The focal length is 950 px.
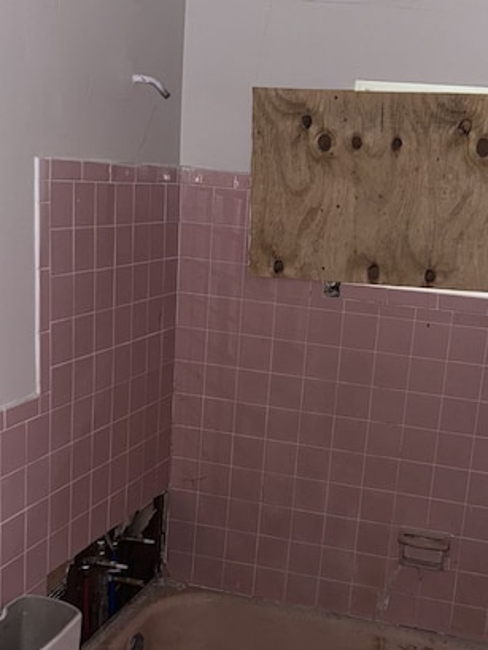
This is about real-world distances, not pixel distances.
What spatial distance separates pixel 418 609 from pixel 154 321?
4.17 ft

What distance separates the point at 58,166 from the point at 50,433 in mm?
667

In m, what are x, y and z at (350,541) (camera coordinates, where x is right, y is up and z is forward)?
(0.35, -0.72, 3.08)

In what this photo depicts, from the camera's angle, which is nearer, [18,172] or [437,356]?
[18,172]

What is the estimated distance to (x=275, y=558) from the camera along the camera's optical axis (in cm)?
318

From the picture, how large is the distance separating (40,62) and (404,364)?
1.36 m

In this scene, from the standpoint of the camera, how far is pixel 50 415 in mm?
2485

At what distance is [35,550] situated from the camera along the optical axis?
2.47 metres

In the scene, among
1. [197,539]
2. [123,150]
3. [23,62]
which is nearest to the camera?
[23,62]

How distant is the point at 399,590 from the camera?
9.98 ft

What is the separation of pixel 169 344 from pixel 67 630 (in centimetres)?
113

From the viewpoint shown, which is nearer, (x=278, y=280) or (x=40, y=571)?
(x=40, y=571)

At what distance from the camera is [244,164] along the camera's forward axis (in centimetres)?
306

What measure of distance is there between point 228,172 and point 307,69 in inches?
15.6

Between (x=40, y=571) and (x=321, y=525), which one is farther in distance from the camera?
(x=321, y=525)

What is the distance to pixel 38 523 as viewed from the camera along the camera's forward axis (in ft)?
8.12

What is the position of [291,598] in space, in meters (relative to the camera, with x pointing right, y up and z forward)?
(0.16, -0.93, 3.18)

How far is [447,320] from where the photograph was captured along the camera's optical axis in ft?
9.50

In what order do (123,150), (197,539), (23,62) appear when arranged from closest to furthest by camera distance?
(23,62) → (123,150) → (197,539)

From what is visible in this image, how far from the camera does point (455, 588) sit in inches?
117

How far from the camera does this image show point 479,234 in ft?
9.24

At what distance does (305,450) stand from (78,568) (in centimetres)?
82

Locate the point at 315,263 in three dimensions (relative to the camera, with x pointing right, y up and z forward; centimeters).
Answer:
(23, 19, 299)
